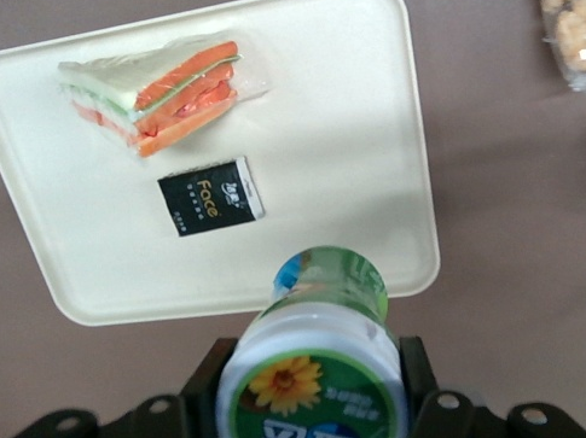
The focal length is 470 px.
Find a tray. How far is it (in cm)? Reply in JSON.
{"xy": [330, 142], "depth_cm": 38.9}
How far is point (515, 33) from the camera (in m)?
0.349
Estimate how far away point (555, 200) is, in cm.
38.7
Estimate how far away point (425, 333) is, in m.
0.441
